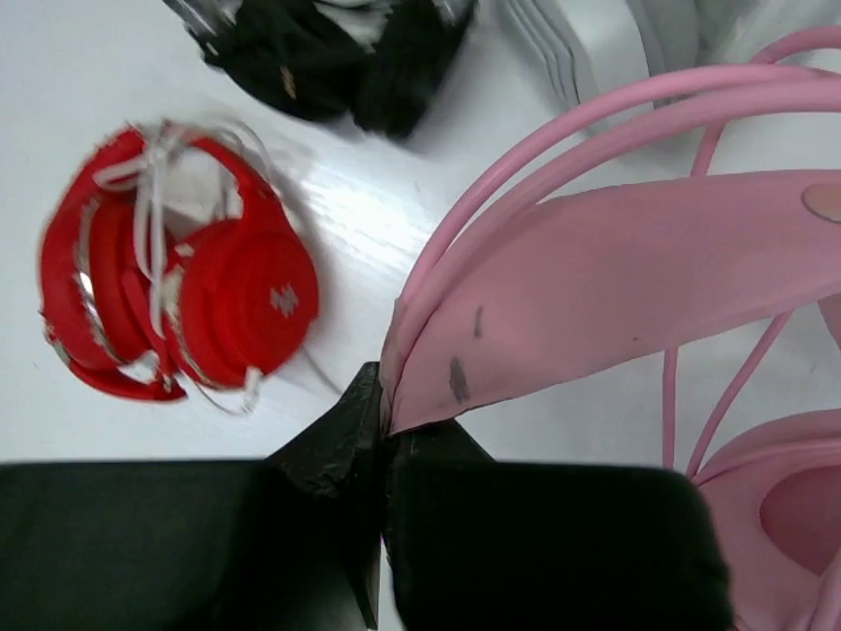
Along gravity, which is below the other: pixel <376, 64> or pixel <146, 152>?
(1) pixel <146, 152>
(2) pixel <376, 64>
1

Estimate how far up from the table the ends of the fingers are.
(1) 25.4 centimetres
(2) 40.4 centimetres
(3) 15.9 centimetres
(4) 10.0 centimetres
3

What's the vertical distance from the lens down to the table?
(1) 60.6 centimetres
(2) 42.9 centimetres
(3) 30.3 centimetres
3

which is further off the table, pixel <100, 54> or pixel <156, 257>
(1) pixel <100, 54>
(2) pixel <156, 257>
2

